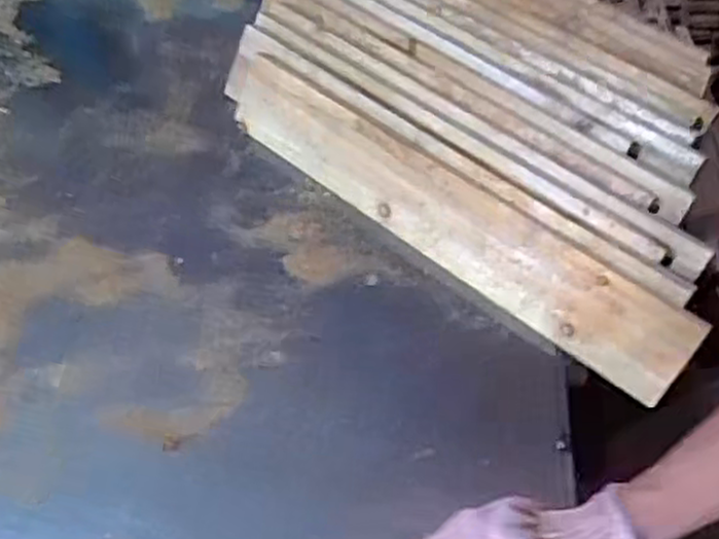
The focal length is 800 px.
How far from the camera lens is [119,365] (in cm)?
67.9

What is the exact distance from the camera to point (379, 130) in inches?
29.15

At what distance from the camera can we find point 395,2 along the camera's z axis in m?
0.838

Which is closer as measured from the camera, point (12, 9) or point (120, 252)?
point (120, 252)

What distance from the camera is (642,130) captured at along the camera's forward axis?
71.1cm

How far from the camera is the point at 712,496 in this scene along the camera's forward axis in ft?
1.405

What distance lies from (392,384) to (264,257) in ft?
0.563

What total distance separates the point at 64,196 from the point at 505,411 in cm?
46.8

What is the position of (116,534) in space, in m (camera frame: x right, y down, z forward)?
(-0.182, 0.198, 0.607)

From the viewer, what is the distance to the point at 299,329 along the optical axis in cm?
69.4

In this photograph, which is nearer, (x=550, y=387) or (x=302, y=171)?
(x=550, y=387)

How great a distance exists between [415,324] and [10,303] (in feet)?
1.164

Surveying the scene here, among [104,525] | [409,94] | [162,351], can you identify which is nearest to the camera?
[104,525]

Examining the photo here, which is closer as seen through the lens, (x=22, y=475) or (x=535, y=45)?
(x=22, y=475)

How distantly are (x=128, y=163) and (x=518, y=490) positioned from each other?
0.496 m

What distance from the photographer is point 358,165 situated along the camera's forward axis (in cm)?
74.7

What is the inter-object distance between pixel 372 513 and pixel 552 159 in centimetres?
34.0

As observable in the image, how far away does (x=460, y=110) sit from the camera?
2.443 feet

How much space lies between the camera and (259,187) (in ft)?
2.593

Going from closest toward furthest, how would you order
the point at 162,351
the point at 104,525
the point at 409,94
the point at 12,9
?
the point at 104,525, the point at 162,351, the point at 409,94, the point at 12,9

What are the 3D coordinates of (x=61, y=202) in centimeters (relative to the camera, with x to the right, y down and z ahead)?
(-28.9, -6.5, 78.5)

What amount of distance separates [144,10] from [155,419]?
56.6 cm

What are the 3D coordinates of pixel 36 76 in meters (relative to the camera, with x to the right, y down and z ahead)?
(-0.359, -0.215, 0.903)
